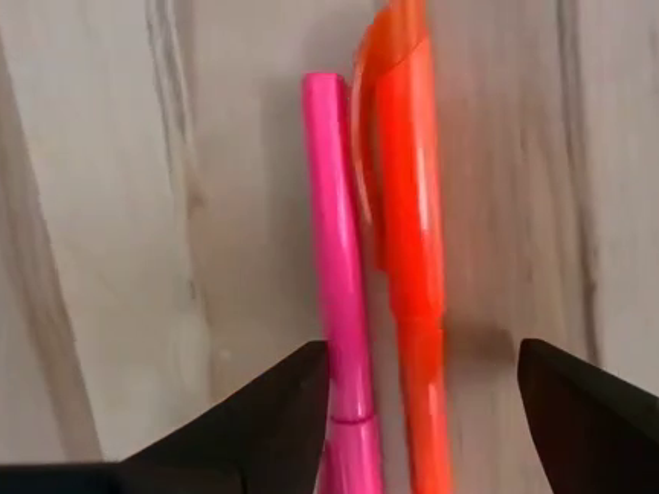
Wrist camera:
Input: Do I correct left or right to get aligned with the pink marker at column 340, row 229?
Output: left
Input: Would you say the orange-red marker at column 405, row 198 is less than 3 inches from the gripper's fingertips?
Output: yes
